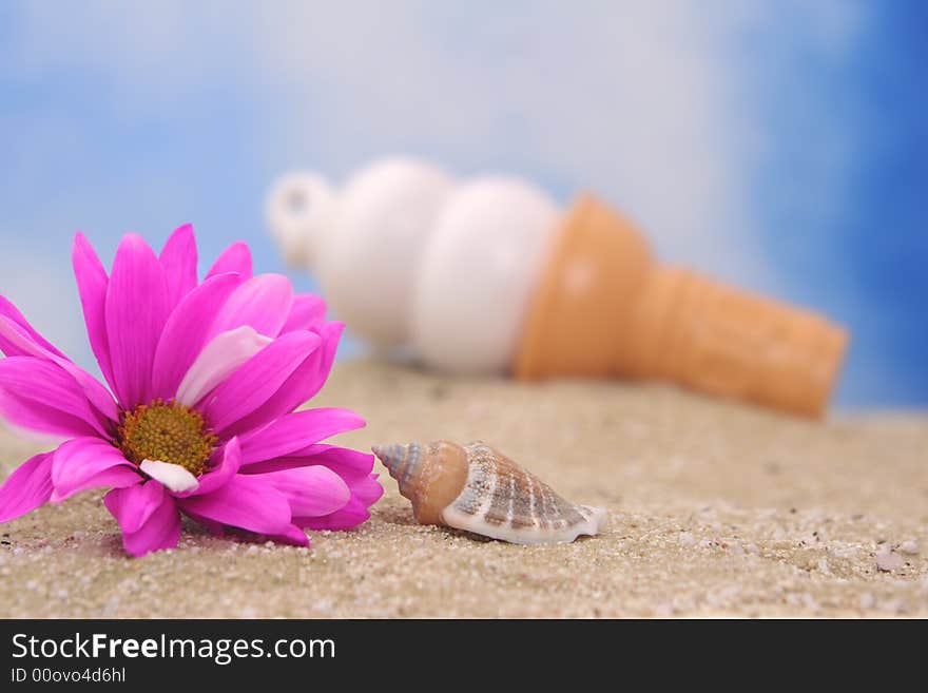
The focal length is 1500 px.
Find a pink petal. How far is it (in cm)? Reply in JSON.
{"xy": [134, 319], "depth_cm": 22.5}
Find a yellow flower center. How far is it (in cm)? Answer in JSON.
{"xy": [167, 436], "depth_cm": 22.3}
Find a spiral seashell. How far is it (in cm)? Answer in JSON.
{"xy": [484, 494], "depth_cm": 22.8}
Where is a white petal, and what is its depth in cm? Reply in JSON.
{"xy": [219, 362], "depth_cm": 22.1}
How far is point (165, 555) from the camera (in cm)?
21.2
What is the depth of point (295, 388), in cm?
22.9
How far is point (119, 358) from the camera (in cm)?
22.4
